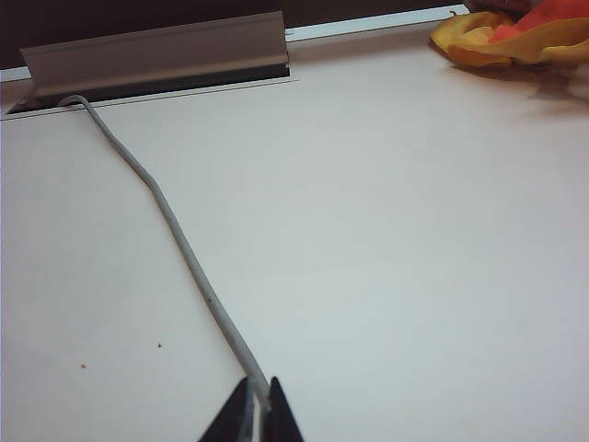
How big is the metal slot cover along its longest side?
37.2 centimetres
How much distance separates the camera from the metal slot cover?
60.0 centimetres
